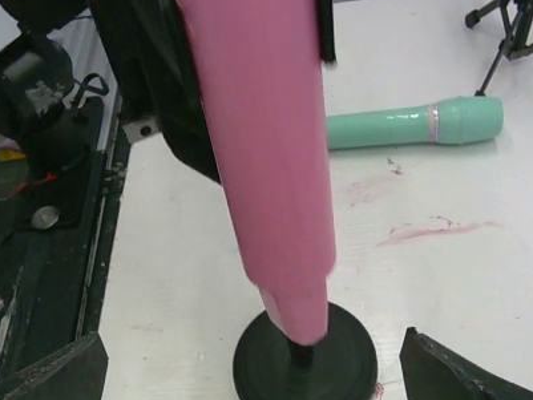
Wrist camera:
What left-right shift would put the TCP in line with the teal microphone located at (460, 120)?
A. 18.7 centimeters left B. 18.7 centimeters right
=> B
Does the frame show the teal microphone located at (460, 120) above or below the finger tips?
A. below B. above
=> B
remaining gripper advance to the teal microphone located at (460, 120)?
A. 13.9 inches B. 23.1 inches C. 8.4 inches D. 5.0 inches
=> A
